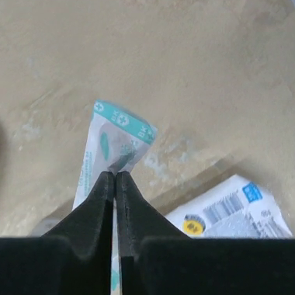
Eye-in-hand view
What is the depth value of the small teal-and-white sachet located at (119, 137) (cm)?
around 13.9 cm
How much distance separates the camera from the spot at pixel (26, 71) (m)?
around 0.278 m
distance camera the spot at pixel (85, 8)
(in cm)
around 26.9 cm
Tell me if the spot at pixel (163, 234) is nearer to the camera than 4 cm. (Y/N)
N
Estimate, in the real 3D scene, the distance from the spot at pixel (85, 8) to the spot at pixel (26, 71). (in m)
around 0.072 m
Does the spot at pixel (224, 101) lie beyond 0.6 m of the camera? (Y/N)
N
